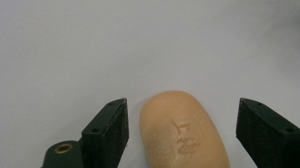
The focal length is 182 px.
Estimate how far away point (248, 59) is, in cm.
20.6
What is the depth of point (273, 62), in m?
0.206
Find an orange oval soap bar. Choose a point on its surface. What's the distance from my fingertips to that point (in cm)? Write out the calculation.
Where the fingertips would meet: at (180, 110), depth ≈ 11.2 cm
Orange oval soap bar: at (185, 145), depth ≈ 13.1 cm
Forward = object depth − fingertip depth = 13.1 − 11.2 = 1.9 cm
Right of the fingertips ≈ 0.5 cm
Down from the fingertips ≈ 2.6 cm
Distance = √(forward² + right² + down²) = √(1.9² + 0.5² + 2.6²) = 3.3 cm
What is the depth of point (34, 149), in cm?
14.4
